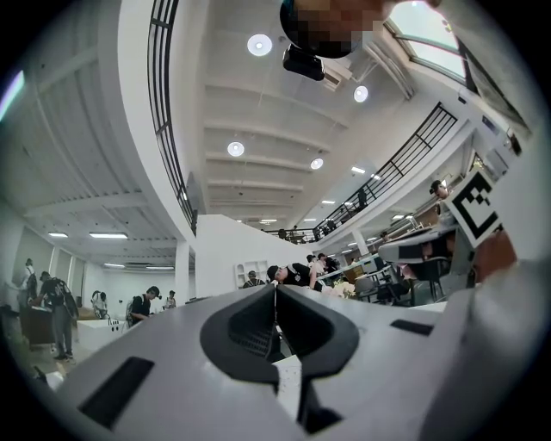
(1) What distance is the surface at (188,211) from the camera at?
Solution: 365.5 cm
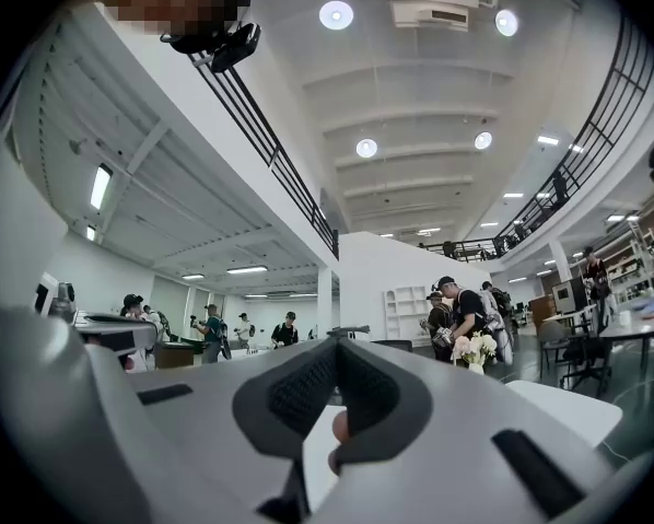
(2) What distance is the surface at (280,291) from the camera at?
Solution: 669.7 cm
